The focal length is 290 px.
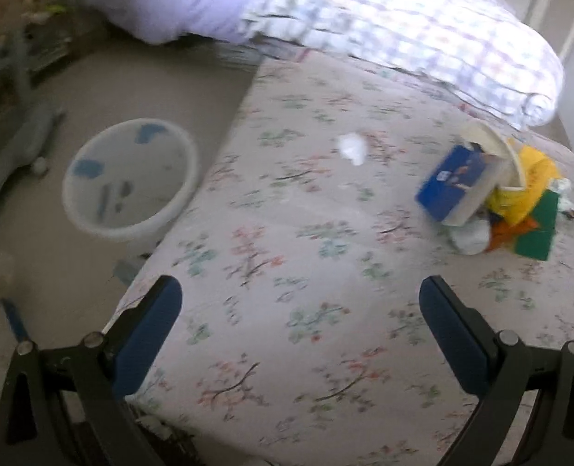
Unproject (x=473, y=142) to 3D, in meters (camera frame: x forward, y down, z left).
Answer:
(0.271, -0.101, -0.220)

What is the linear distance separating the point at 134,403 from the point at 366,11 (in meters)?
0.671

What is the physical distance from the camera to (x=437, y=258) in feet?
0.872

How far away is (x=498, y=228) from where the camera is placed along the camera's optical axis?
26.3 cm

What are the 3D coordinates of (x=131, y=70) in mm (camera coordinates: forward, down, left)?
(961, -683, 701)

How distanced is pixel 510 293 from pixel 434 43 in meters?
0.415

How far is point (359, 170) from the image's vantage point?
1.043ft

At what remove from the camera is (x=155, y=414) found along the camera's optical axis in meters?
0.177

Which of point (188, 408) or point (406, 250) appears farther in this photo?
point (406, 250)

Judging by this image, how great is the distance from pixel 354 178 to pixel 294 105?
14.6 centimetres

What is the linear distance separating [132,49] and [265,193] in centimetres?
141.7

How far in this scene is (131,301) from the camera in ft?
0.761

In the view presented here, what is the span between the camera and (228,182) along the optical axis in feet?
0.965

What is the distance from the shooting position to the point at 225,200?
0.282 m

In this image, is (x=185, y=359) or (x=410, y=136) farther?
(x=410, y=136)

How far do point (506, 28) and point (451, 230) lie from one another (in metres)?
0.427

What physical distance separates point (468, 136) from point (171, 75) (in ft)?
3.547

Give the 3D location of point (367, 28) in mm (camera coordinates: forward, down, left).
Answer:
(402, -367, -145)

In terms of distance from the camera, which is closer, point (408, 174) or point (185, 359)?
point (185, 359)

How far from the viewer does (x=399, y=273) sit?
0.256m

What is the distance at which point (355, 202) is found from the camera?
11.54 inches

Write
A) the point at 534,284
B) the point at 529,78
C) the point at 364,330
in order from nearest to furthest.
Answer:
the point at 364,330 → the point at 534,284 → the point at 529,78

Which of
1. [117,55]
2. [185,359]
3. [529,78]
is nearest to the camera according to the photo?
[185,359]
